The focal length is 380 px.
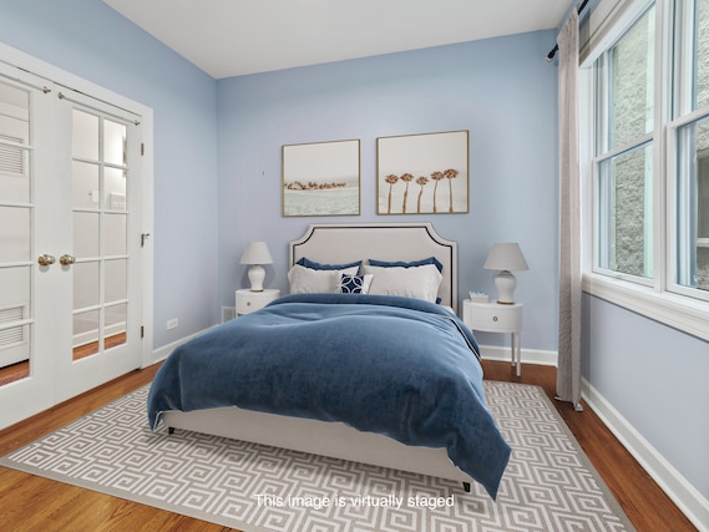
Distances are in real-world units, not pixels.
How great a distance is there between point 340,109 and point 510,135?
5.23 feet

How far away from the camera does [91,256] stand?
8.82 feet

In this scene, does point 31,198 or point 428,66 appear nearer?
point 31,198

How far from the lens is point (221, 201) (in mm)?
4095

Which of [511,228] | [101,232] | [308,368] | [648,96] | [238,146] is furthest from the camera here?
[238,146]

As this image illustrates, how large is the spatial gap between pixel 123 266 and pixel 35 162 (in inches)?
36.8

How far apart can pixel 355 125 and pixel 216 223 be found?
1.81m

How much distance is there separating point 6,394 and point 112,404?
53 cm

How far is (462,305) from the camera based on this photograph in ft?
10.8

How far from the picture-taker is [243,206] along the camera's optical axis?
4033 mm

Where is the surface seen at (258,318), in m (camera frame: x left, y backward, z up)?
(0.56, -2.22, -0.31)

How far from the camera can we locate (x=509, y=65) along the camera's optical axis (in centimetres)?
327

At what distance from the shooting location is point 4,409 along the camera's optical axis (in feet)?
6.99

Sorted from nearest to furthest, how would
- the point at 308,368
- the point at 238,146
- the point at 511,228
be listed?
the point at 308,368 → the point at 511,228 → the point at 238,146

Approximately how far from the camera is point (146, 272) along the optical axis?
3.15 m

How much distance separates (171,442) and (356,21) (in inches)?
127

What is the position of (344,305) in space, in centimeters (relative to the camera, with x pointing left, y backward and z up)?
(7, -247, -26)

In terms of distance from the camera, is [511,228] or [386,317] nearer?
[386,317]

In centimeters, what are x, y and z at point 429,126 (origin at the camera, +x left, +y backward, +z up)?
(-69, -347, 128)

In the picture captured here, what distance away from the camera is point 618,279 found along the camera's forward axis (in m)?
2.33

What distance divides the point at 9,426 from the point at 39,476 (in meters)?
0.73

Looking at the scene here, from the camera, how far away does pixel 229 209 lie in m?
4.08
